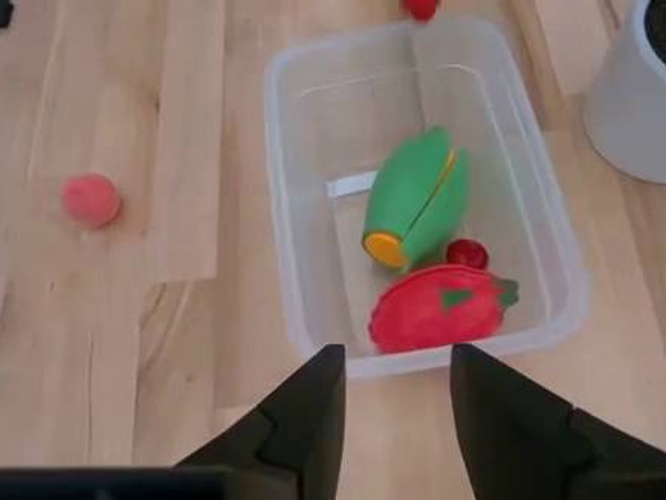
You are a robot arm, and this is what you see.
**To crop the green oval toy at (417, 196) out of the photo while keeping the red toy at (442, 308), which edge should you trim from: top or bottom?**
top

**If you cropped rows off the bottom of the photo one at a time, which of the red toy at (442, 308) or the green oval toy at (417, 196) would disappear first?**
the red toy

